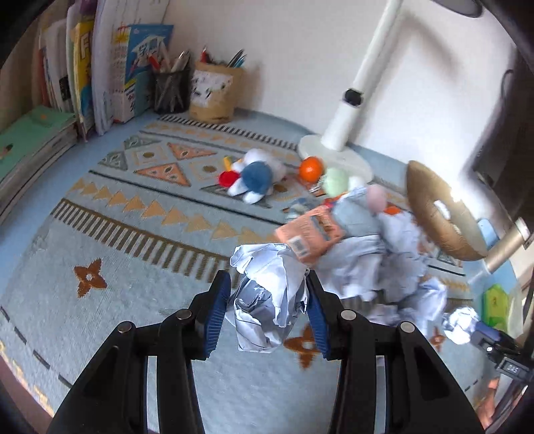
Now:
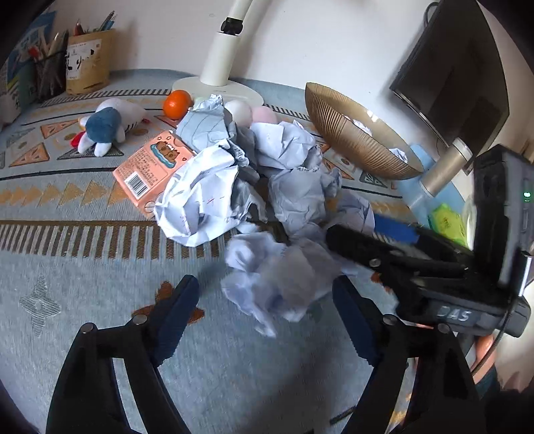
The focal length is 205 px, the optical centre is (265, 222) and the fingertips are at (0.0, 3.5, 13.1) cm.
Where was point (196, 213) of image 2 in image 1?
[347, 280]
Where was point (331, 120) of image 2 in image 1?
[427, 205]
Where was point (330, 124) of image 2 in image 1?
[424, 208]
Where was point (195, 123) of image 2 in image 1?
[349, 211]
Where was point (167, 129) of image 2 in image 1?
[302, 191]
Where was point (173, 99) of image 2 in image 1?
[309, 165]
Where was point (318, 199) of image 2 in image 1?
[414, 280]
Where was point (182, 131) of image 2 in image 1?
[339, 213]
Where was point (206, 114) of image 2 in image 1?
[356, 203]
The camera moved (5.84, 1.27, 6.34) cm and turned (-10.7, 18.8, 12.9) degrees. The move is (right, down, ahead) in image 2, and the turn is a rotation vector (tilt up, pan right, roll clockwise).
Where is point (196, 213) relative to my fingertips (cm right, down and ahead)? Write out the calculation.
Same point in image 1: (347, 280)
Lens distortion: too large to triangulate
Depth by eye ≈ 11.3 cm
Right of the camera = (x − centre x) × depth / focal length = (196 − 265) × 11.3 / 205 = -3.8 cm
Down from the camera = (y − centre y) × depth / focal length = (213 − 222) × 11.3 / 205 = -0.5 cm
Offset = (right, down, depth) − fingertips = (-3.8, -0.5, 11.3) − (0.0, 3.5, 13.1) = (-3.8, -4.0, -1.8) cm
Between the fingers? no
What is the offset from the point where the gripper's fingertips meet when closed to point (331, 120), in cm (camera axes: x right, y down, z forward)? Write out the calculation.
Same point in image 1: (427, 205)
Lens distortion: too large to triangulate
Depth by eye ≈ 24.7 cm
Right of the camera ≈ 9.2 cm
Down from the camera ≈ -14.1 cm
Offset = (right, down, depth) − fingertips = (9.2, -14.1, 24.7) − (0.0, 3.5, 13.1) = (9.2, -17.6, 11.6) cm
Between the fingers? no
